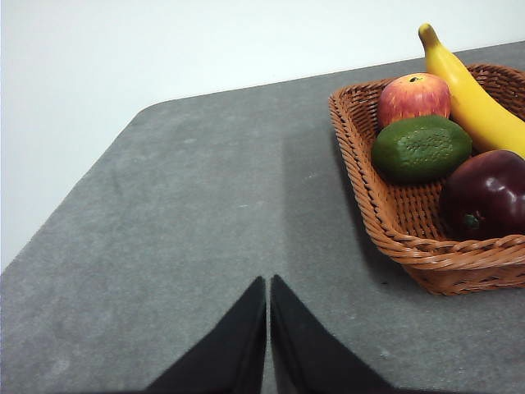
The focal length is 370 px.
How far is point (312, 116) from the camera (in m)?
0.540
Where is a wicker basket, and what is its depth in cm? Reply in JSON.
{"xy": [477, 260], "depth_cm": 19.1}
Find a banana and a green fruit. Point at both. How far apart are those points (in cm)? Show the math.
Banana: pixel (493, 126), depth ≈ 32.5 cm
Green fruit: pixel (418, 149), depth ≈ 30.7 cm
Difference across the image ≈ 7.5 cm
Depth difference = 32.5 - 30.7 = 1.8 cm
Distance = √(difference across the image² + depth difference²) = √(7.5² + 1.8²) = 7.7 cm
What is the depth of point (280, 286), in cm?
11.2
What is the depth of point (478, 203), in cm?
24.2
